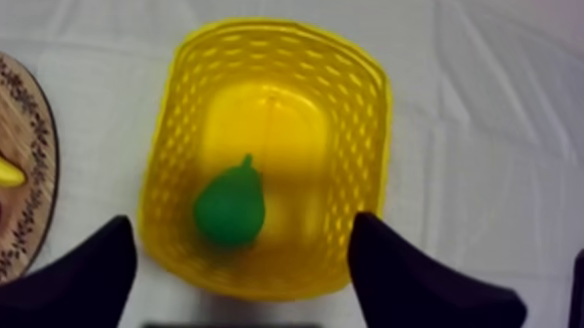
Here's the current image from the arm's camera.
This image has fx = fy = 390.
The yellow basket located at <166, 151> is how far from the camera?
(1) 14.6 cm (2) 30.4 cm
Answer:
(2)
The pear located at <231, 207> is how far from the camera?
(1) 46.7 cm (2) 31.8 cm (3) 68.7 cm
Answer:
(2)
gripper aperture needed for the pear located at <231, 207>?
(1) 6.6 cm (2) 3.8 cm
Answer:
(1)
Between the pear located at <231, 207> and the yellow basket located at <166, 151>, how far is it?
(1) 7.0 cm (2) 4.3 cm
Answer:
(1)
